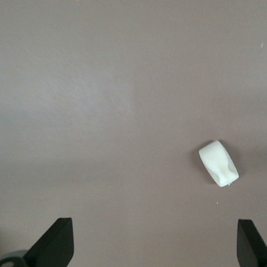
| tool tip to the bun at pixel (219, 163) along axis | 0.229 m. |
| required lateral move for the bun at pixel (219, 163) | Right. |
